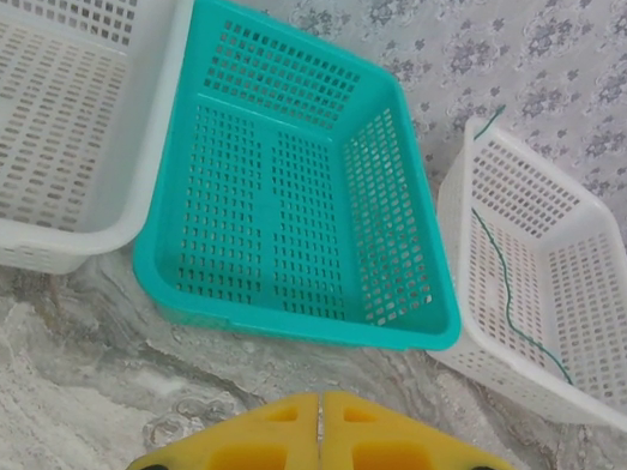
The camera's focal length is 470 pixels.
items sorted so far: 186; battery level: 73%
I'm trying to figure out if point x=313, y=439 or point x=492, y=143 is closer to the camera. Which? Reply in plain English.
From the camera's viewpoint, the closer of point x=313, y=439 and point x=492, y=143 is point x=313, y=439.
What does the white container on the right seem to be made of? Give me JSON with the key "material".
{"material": "plastic"}
how far away is point x=294, y=369 from the camera in this shot
(Unit: centimetres) Reply in plain English.
The estimated depth of point x=294, y=369 from the camera is 41.2 cm.
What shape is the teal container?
It is roughly rectangular with rounded corners.
How much farther off is point x=487, y=252 than point x=216, y=127? (Unit: centimetres) Reply in plain English.
From the camera, point x=487, y=252 is more distant than point x=216, y=127 by 11.4 cm.
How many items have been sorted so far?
186 items
Point x=323, y=465 nearer to the lens than the teal basket near x=282, y=319? Answer yes or no.
yes
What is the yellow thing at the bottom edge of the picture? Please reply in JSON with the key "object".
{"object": "gripper fingers"}
